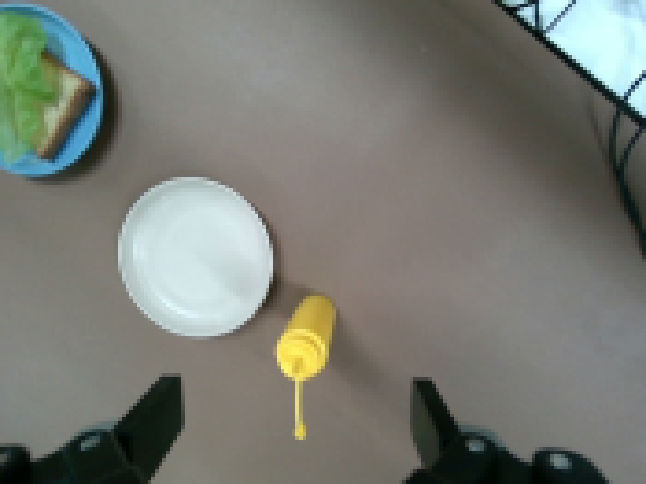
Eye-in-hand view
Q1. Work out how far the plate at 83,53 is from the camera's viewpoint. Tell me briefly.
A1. 47.0 cm or so.

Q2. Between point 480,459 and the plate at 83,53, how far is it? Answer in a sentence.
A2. That's roughly 57.6 cm.

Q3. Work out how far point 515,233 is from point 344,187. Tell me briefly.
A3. About 20.9 cm.

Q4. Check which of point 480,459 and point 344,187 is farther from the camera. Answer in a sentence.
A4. Point 344,187 is more distant.

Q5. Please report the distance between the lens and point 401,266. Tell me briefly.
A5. Roughly 47.9 cm.

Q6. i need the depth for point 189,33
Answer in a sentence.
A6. I'd say 46.7 cm.

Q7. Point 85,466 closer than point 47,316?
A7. yep

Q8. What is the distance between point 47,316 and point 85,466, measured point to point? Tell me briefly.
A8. About 55.8 cm, straight-line.

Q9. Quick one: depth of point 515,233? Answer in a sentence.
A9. Point 515,233 sits about 46.0 cm away.

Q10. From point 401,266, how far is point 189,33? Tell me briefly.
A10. Around 38.3 cm, point to point.

